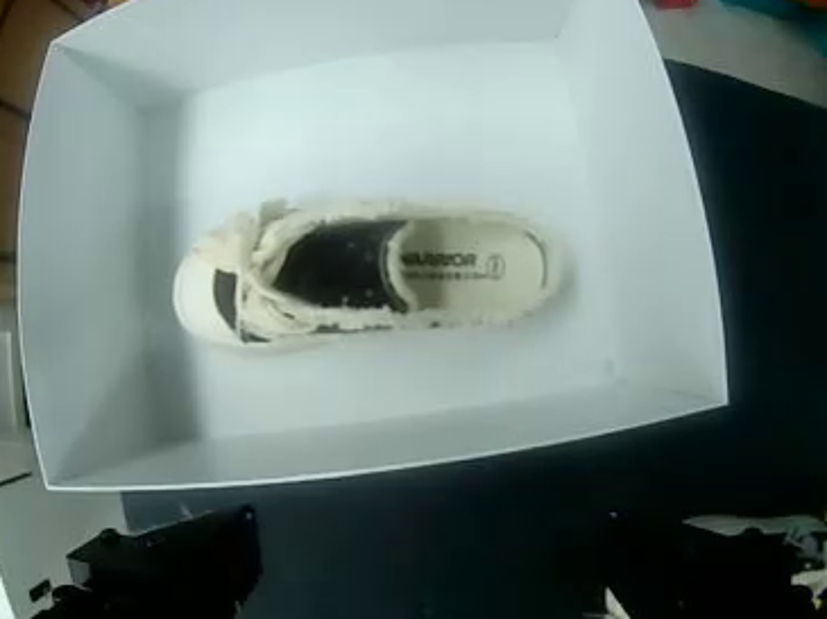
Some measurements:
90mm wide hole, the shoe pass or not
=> Yes
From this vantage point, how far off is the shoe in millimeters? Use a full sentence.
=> The shoe sits 277mm from the camera.
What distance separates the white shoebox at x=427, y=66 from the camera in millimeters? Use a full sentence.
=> The range from the camera to the white shoebox at x=427, y=66 is 340mm.
